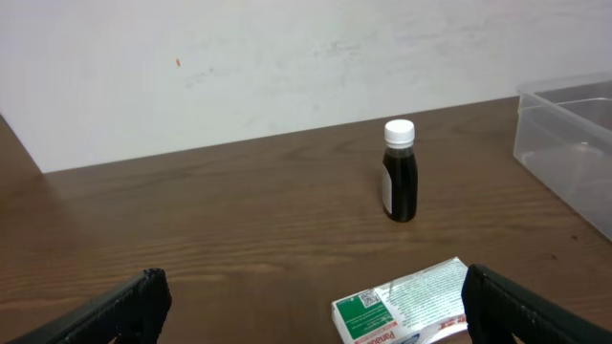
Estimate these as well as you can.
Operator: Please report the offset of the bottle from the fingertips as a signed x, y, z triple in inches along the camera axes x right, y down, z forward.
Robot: (3.9, -1.2, 9.2)
